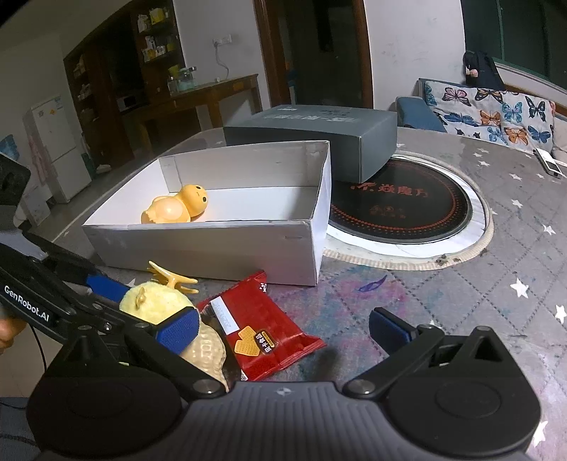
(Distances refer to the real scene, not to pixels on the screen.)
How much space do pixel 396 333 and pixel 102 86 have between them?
4.11 metres

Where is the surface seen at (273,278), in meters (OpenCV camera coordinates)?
(-0.009, 0.029, 0.229)

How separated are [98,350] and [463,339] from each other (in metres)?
0.12

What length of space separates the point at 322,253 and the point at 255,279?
3.04 inches

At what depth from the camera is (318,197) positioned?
8.41 inches

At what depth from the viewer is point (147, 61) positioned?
2110 mm

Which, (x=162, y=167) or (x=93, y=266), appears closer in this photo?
(x=93, y=266)

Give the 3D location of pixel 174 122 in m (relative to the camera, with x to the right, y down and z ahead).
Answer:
(-1.187, -1.334, 2.482)

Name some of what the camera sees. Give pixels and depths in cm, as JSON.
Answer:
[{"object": "red snack packet", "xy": [260, 325], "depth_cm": 17.6}]

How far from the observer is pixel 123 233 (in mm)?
233

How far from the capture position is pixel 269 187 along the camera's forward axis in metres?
0.38

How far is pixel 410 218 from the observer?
0.29 meters

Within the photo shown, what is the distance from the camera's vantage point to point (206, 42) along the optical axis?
5.975 feet

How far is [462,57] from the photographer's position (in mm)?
1265

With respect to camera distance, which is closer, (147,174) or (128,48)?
(147,174)

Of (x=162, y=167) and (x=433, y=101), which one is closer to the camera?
(x=162, y=167)

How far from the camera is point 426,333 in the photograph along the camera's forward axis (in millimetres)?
82

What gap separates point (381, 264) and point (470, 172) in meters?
0.30
